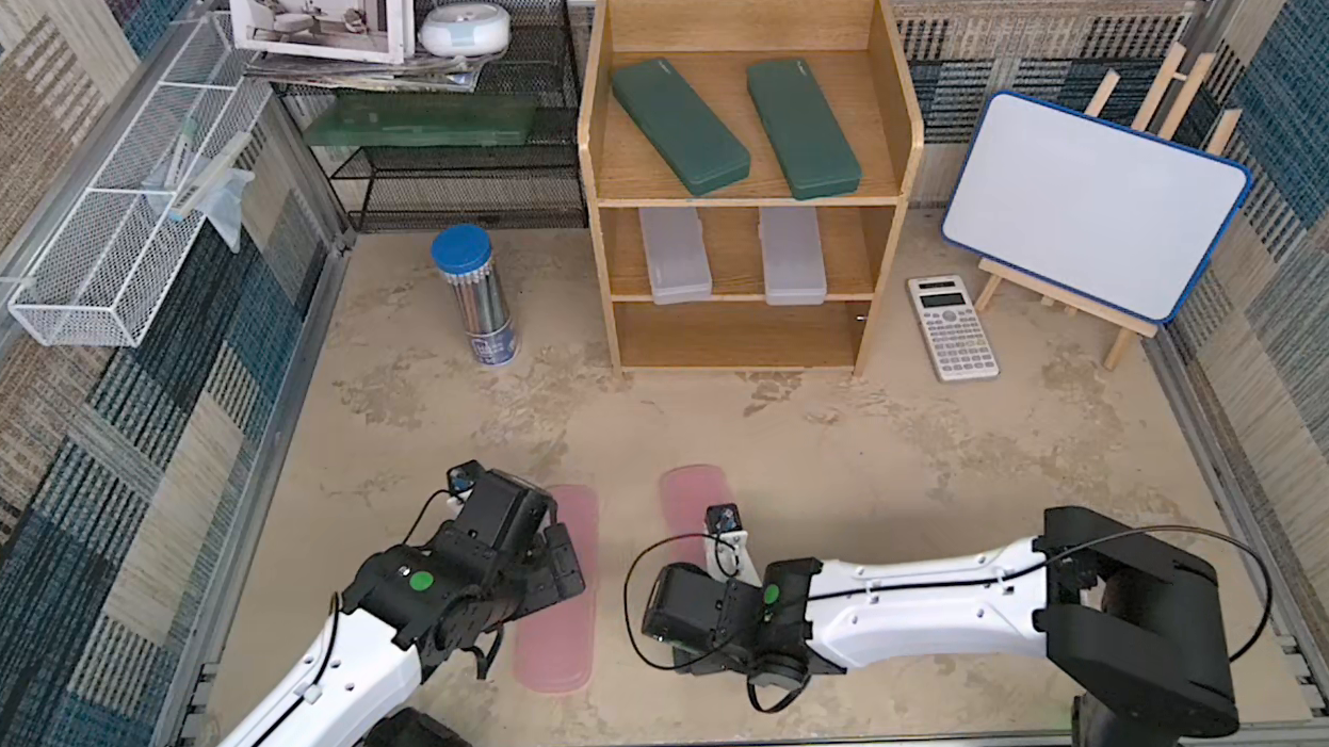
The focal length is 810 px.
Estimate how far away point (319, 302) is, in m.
1.207
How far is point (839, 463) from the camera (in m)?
0.984
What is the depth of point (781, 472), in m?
0.970
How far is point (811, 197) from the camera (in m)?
0.806
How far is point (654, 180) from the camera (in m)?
0.822
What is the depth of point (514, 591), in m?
0.683
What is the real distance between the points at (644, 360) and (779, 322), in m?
0.189
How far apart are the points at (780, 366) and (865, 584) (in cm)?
49.9
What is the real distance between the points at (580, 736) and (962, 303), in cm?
71.8
